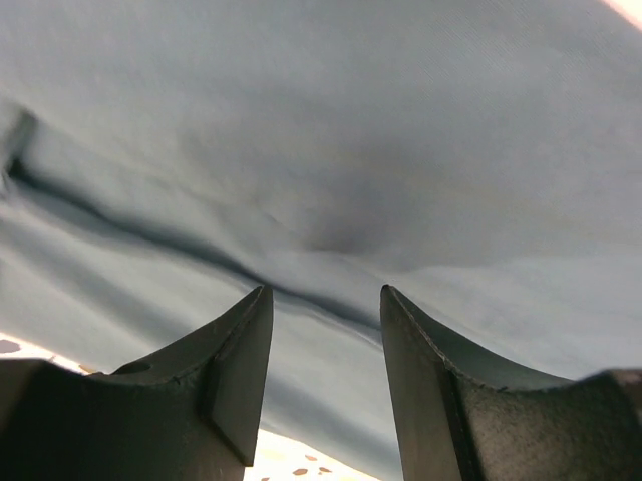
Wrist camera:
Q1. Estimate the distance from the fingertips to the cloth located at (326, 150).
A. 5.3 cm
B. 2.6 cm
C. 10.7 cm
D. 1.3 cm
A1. A

